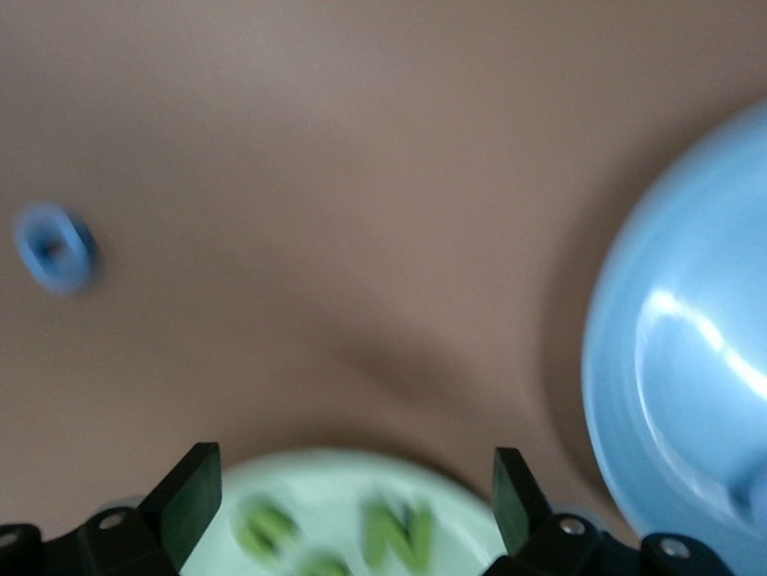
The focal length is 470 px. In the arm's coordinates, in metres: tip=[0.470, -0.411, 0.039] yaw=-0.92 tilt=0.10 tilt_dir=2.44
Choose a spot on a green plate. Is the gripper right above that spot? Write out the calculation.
Green plate: at (337, 479)
Spot straight below the gripper: (372, 425)
Error right in the image: about -0.014 m
Error up in the image: about -0.020 m
Image right, in the arm's axes = (cos(yaw), sin(yaw)) = (cos(-0.92), sin(-0.92)) = (0.606, -0.796)
Image up, in the arm's axes = (-sin(yaw), cos(yaw)) = (0.796, 0.606)
Move = error right * image right + error up * image up = -0.014 * (0.606, -0.796) + (-0.020) * (0.796, 0.606) = (-0.024, -0.001) m
Target = tip + move = (0.470, -0.411) + (-0.024, -0.001) = (0.446, -0.412) m
Distance to move = sqrt((-0.024)^2 + (-0.001)^2) = 0.024 m
Lined up (within 0.02 m)? 0.024 >= 0.02, so no
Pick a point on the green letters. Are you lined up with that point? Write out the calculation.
Green letters: at (403, 535)
Spot straight below the gripper: (372, 425)
Error right in the image: about 0.013 m
Error up in the image: about -0.047 m
Image right, in the arm's axes = (cos(yaw), sin(yaw)) = (cos(-0.92), sin(-0.92)) = (0.606, -0.796)
Image up, in the arm's axes = (-sin(yaw), cos(yaw)) = (0.796, 0.606)
Move = error right * image right + error up * image up = 0.013 * (0.606, -0.796) + (-0.047) * (0.796, 0.606) = (-0.030, -0.039) m
Target = tip + move = (0.470, -0.411) + (-0.030, -0.039) = (0.440, -0.450) m
Distance to move = sqrt((-0.030)^2 + (-0.039)^2) = 0.049 m
Lined up (within 0.02 m)? 0.049 >= 0.02, so no
